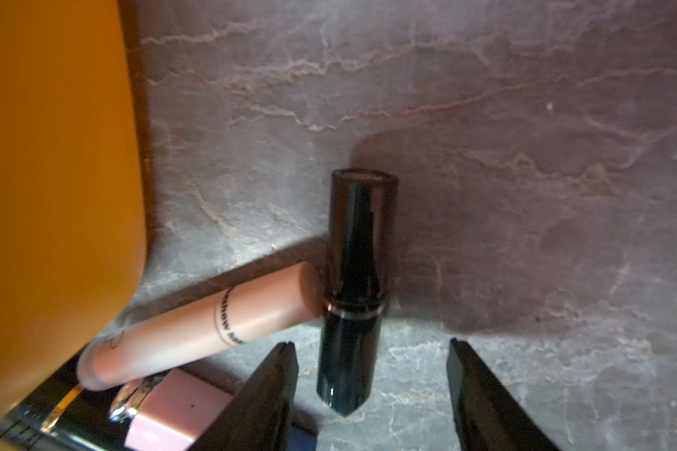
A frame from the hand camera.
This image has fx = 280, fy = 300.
- Compared with the black lipstick, is the peach tube on the right or the left in the picture?
A. right
B. left
- B
- With this view, which vertical direction should the gripper go to line up with the peach tube?
A. up
B. down
- A
